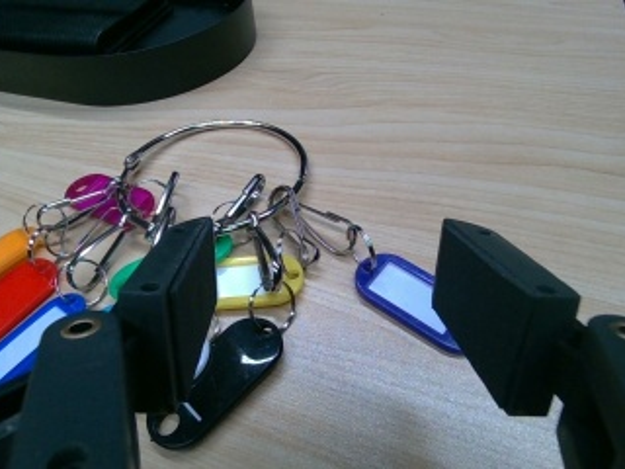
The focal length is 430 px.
Please tell me the depth of the spot at (475,344) as seen from the camera. (in cm) Digits only.
8.7
How much further away from here is the spot at (24,192) than the spot at (264,411), in cm? Digits only.
7.0
Which one is more in the foreground, the spot at (487,188) or the spot at (122,79)?
spot at (487,188)
What depth would a depth sensor at the camera report for the spot at (333,182), in cm? Digits only.
18.9
At what distance from the camera does the spot at (606,161) appear, in cm? Digits only.
19.2
How far does the spot at (264,411) sit from the spot at (24,192), in cm? Digits only.
15.9
